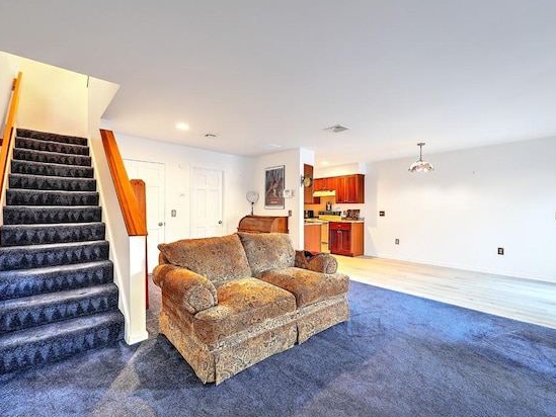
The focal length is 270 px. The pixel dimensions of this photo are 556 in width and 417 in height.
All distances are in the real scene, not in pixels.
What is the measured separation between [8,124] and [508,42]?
14.5 feet

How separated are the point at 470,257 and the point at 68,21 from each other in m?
6.55

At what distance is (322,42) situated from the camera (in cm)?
187

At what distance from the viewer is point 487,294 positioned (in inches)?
154

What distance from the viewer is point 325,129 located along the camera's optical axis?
392 centimetres

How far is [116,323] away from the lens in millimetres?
2318

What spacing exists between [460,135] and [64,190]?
220 inches

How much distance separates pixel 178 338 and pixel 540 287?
203 inches

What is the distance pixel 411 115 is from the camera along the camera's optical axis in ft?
11.1

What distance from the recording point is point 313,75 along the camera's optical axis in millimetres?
2345

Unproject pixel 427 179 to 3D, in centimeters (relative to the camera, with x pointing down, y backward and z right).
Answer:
(-62, -592, 319)

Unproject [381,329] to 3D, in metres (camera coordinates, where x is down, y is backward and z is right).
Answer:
(1.21, -2.76, 1.02)

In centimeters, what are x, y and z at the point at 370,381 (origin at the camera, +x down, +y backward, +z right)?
(122, -195, 65)

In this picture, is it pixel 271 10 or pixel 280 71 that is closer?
pixel 271 10

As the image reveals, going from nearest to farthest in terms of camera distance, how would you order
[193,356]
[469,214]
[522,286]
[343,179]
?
1. [193,356]
2. [522,286]
3. [469,214]
4. [343,179]

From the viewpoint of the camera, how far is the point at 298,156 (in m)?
5.13

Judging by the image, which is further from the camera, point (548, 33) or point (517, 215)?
point (517, 215)

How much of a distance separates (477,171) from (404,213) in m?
1.58

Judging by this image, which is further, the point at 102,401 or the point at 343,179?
the point at 343,179

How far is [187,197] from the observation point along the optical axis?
204 inches

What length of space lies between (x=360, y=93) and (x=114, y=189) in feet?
8.65

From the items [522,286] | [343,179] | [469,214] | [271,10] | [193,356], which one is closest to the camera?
[271,10]

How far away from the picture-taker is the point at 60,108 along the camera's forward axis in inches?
188
